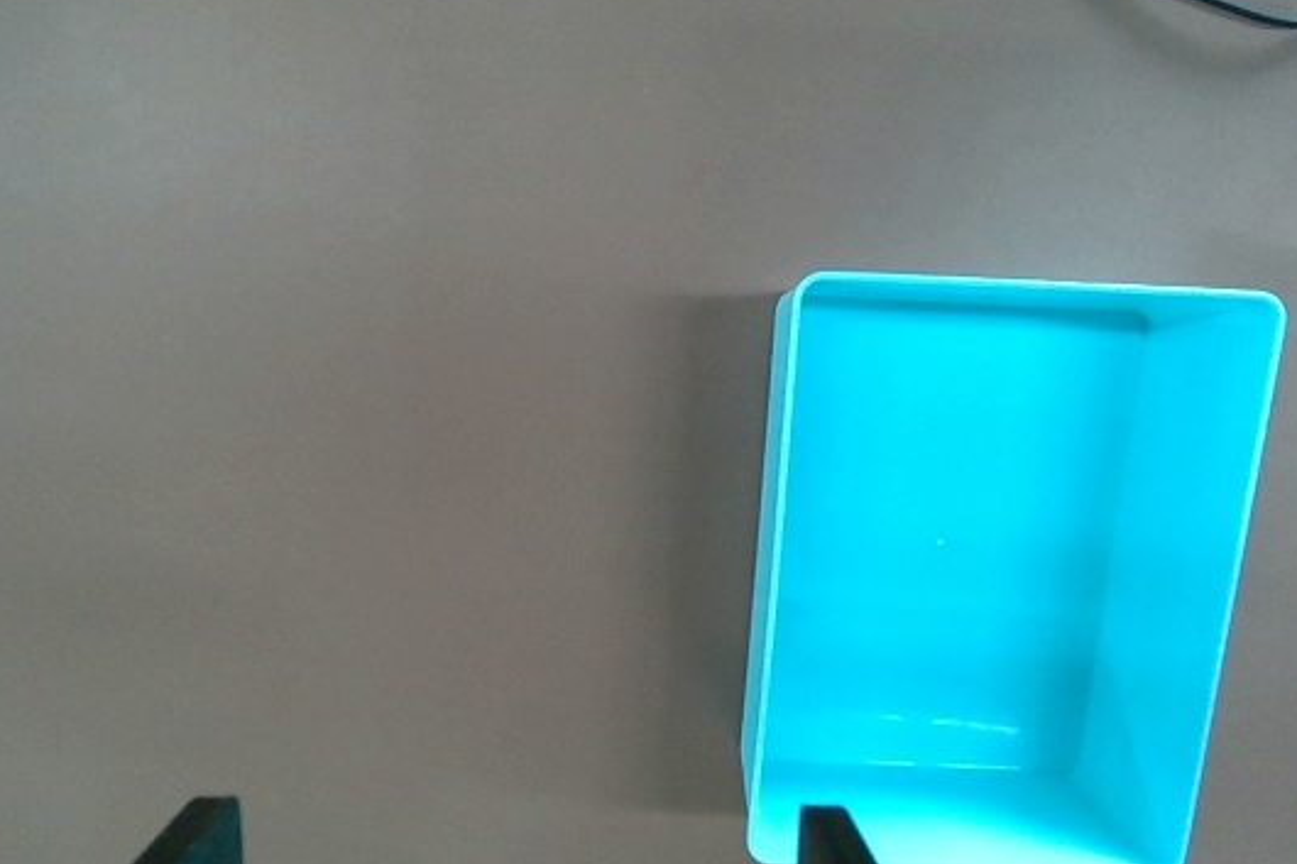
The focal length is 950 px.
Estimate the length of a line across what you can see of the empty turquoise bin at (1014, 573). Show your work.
Real span: about 25.0 cm
Opposite edges: (758, 558), (1233, 596)
Apparent span = sqrt((1233 - 758)^2 + (596 - 558)^2) = 477 px
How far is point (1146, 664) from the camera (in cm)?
55.5
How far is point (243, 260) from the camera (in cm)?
56.4
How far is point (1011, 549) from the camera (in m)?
0.589
